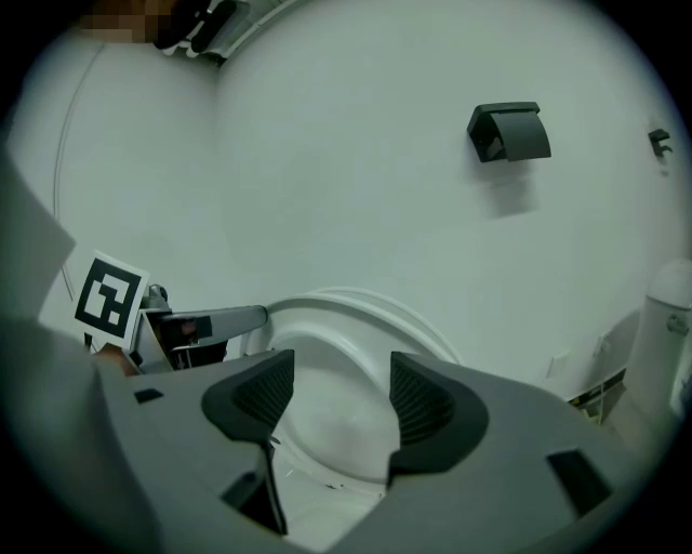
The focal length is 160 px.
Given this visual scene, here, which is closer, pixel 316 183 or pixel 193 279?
pixel 316 183

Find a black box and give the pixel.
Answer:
(508, 132)

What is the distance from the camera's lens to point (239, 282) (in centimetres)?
76.6

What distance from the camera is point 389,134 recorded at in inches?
13.95

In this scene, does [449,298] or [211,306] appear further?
[211,306]

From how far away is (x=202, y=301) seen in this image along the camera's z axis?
586 mm

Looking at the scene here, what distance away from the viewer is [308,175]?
1.566 ft

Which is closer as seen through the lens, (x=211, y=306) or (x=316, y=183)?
(x=316, y=183)

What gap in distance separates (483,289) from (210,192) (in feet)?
4.072

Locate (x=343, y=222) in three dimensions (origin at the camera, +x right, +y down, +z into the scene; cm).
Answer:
(-0.5, -15.1, 46.8)

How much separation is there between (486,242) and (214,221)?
1.112m

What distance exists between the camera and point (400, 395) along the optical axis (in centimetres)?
7.4

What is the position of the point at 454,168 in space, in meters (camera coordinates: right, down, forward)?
(0.271, -0.260, 0.316)

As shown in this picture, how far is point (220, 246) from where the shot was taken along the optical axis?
2.329ft

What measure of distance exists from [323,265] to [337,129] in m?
0.437

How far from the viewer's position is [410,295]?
43.4cm

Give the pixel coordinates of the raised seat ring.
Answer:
(358,326)

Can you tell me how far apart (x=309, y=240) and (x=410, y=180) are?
35.1cm

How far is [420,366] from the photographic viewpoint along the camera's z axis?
0.067m
